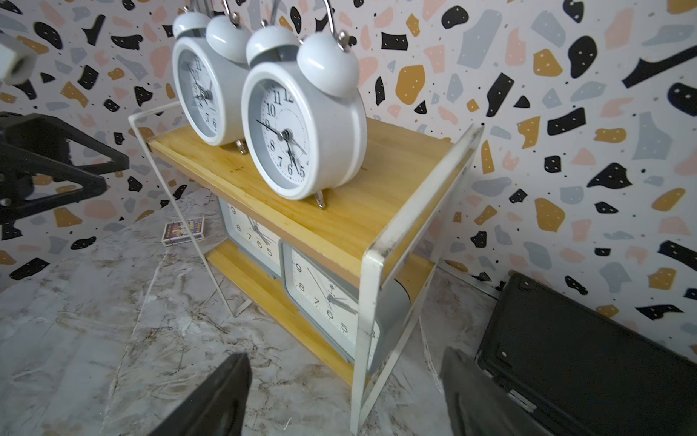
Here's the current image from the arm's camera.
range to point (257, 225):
0.338 m
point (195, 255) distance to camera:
0.586 m
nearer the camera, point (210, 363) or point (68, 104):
point (210, 363)
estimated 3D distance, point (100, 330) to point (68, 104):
0.454 m
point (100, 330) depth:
0.460 m
